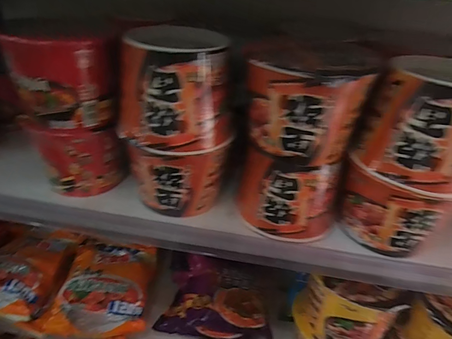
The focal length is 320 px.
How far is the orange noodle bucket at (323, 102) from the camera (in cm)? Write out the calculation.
Edge pixels: (246, 64), (382, 64)
Real span ≈ 14.8 cm
Span in pixels = 382 - 246 = 136 px
Distance = focal length · real span / span in pixels = 320 · 14.8 / 136 = 34.8 cm
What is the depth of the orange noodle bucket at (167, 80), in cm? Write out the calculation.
Edge pixels: (171, 25), (171, 149)
Real span ≈ 13.9 cm
Span in pixels = 149 - 25 = 124 px
Distance = focal length · real span / span in pixels = 320 · 13.9 / 124 = 35.9 cm
